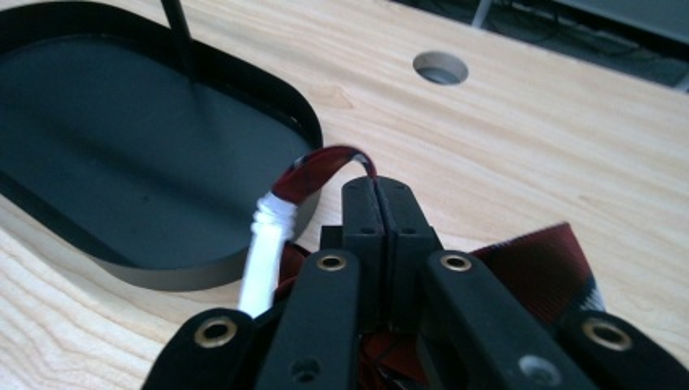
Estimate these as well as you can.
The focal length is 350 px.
1. The spot at (17, 145) — depth? A rough figure will do.
around 23 centimetres
2. What's the distance from my viewpoint to the spot at (351, 117)? A rough figure will do.
around 27 centimetres
3. Please report the distance between the lens and the spot at (174, 70). A rough figure will do.
around 28 centimetres
4. What's the distance to the spot at (265, 116) from the camera position? A rough figure will do.
around 26 centimetres
5. What's the camera depth reading for the spot at (457, 163)? A rough figure will do.
around 25 centimetres
